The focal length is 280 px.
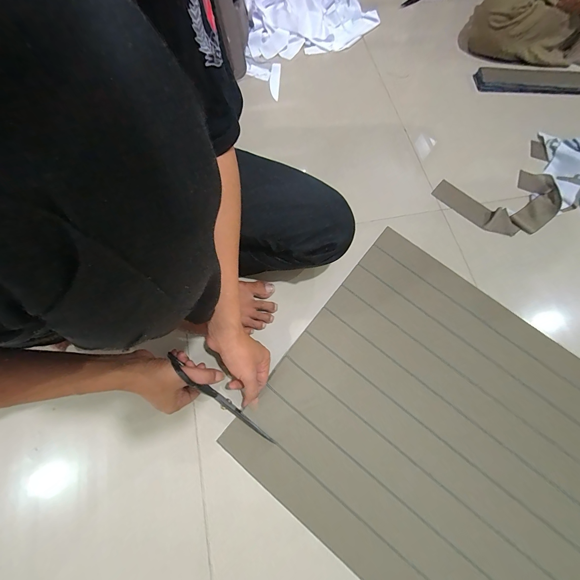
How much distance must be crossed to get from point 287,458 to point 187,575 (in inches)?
8.10

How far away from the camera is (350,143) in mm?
715

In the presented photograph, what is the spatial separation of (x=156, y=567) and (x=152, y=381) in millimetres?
278

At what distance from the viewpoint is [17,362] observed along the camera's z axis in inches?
13.01

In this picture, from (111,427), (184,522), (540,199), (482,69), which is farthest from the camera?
(482,69)

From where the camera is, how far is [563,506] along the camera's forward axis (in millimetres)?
450

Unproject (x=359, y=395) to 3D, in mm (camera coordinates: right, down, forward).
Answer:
(124, 190, 499)

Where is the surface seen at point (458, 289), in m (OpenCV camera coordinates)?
(0.352, -0.002, 0.580)

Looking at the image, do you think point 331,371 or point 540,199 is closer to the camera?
point 331,371

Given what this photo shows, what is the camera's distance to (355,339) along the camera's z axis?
1.756 feet

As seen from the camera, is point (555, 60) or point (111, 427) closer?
point (111, 427)

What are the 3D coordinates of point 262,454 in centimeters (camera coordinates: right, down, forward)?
(-4.6, 27.4, 46.1)

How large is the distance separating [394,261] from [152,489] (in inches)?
23.68

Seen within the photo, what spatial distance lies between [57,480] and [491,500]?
69.6 centimetres

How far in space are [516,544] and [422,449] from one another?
0.591 ft

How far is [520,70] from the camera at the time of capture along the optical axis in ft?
2.629

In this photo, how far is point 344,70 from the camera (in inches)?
31.66

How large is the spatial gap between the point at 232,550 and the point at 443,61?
1307 millimetres

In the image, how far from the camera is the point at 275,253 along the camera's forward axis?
1.466 ft

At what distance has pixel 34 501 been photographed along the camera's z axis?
0.429 metres

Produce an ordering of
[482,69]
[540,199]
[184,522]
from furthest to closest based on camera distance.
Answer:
1. [482,69]
2. [540,199]
3. [184,522]

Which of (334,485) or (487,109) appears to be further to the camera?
(487,109)

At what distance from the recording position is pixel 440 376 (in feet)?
1.686
